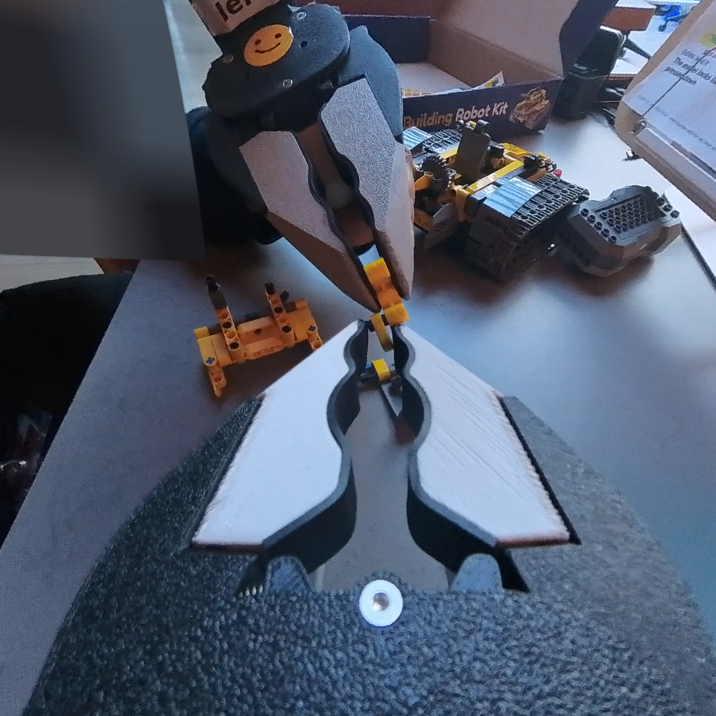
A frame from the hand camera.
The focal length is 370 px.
Relative to the camera, the grey bench at (x=564, y=376) sits at a depth of 24 centimeters.
Depth-wise, of the point at (x=102, y=306) and the point at (x=317, y=100), the nearer is the point at (x=317, y=100).
Of the point at (x=50, y=598) and the point at (x=705, y=281), the shallower in depth is the point at (x=50, y=598).
Checking the point at (x=678, y=270) against the point at (x=580, y=330), the farther from the camera turns out to be the point at (x=678, y=270).
